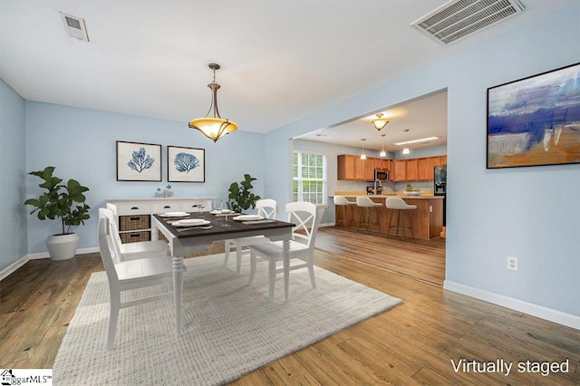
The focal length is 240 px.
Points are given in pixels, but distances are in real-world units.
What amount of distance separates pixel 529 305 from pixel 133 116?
6.01m

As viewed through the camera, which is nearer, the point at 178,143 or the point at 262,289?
the point at 262,289

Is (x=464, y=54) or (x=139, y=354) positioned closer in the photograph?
(x=139, y=354)

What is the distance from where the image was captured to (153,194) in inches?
186

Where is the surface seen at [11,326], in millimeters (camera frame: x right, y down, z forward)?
(-2134, 1024, 1864)

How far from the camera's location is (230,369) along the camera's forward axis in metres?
1.41

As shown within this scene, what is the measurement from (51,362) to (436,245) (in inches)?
210

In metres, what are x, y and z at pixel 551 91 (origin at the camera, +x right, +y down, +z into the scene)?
(2.05, -0.80, 1.91)

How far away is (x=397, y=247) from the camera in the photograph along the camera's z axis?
4.45 meters

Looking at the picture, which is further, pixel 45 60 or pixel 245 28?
pixel 45 60

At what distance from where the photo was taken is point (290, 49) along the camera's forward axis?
7.95 feet

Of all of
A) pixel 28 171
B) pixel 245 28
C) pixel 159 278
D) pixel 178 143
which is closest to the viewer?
pixel 159 278

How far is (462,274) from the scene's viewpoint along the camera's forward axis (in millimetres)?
2461

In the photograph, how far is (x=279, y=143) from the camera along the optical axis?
5449 millimetres

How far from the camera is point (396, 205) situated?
5.37 m

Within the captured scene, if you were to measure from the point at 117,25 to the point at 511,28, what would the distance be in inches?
133

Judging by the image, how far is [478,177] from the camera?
235 centimetres

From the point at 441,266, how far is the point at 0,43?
547cm

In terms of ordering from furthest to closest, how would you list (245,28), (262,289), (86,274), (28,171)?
(28,171), (86,274), (262,289), (245,28)

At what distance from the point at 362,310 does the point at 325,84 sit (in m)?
2.72

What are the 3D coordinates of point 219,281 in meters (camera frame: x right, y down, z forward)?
(-0.81, 1.01, 2.79)

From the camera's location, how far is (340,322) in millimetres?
1918

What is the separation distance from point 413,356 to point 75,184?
15.5 ft
